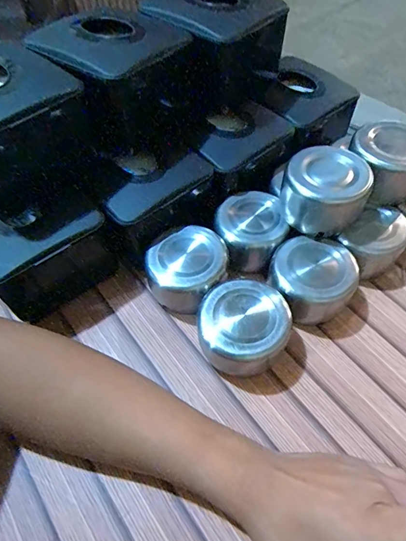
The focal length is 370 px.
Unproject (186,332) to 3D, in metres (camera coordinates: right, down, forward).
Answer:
(-0.016, 0.062, 0.365)

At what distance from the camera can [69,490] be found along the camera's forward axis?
0.951ft

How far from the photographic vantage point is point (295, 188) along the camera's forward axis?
0.354 metres

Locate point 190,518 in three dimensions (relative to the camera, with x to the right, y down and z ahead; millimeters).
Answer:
(-9, 188, 274)

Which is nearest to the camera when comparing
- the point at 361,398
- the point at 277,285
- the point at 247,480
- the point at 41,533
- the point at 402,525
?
the point at 402,525

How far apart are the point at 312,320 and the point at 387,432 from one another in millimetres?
115

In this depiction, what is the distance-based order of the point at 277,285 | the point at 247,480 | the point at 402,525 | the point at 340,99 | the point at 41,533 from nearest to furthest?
the point at 402,525
the point at 247,480
the point at 41,533
the point at 277,285
the point at 340,99

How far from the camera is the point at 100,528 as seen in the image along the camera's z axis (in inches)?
10.81

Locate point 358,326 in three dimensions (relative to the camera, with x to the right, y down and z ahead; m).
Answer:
(0.157, 0.058, 0.370)

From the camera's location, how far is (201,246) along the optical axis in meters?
0.356

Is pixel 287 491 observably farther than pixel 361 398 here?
No

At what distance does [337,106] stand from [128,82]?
0.835ft

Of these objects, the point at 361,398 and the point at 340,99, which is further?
the point at 340,99

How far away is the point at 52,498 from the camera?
28.5cm

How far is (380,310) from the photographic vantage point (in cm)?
38.0

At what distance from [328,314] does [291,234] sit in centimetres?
8.8

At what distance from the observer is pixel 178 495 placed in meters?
0.283

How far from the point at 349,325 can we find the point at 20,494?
325 millimetres

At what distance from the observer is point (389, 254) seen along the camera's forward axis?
0.376 metres

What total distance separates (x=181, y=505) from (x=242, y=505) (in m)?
0.065

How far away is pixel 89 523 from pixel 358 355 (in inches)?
10.65

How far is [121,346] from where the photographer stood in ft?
1.191
